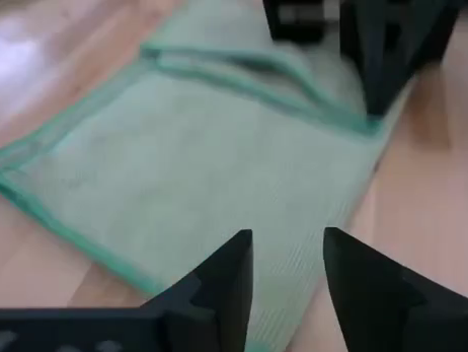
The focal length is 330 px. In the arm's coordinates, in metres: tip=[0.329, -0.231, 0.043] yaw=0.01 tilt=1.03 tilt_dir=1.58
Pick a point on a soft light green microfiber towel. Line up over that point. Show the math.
Soft light green microfiber towel: pixel (223, 142)
Where the gripper would land: (278, 299)
Error right in the image ≈ -0.031 m
Error up in the image ≈ 0.101 m
Image right, in the arm's axes = (cos(yaw), sin(yaw)) = (cos(0.01), sin(0.01)) = (1.000, 0.010)
Image up, in the arm's axes = (-sin(yaw), cos(yaw)) = (-0.010, 1.000)
Move = error right × image right + error up × image up = -0.031 × (1.000, 0.010) + 0.101 × (-0.010, 1.000) = (-0.032, 0.101) m
Goal = tip + move = (0.329, -0.231) + (-0.032, 0.101) = (0.297, -0.130) m
Distance to move = √((-0.032)² + 0.101²) = 0.106 m
Already lined up (within 0.02 m)? 0.106 ≥ 0.02, so no
